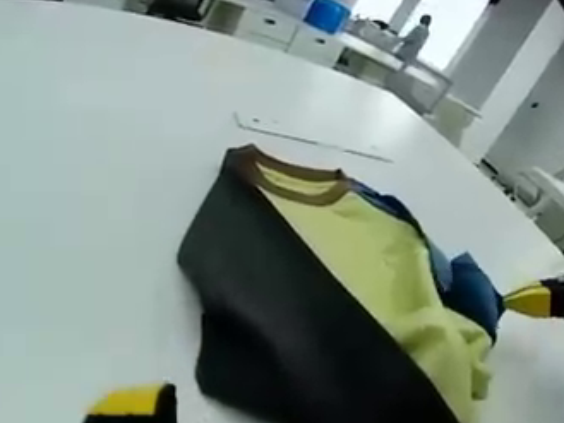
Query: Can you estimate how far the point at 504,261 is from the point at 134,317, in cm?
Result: Approximately 51.9 centimeters.
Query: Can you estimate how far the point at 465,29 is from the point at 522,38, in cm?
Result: Approximately 162.0 centimeters.
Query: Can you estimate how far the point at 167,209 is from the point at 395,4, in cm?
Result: Approximately 715.3 centimeters.
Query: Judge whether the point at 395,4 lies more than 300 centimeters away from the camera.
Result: Yes.
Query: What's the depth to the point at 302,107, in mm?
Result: Approximately 655 millimeters.
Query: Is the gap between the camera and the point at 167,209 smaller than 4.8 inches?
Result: No.
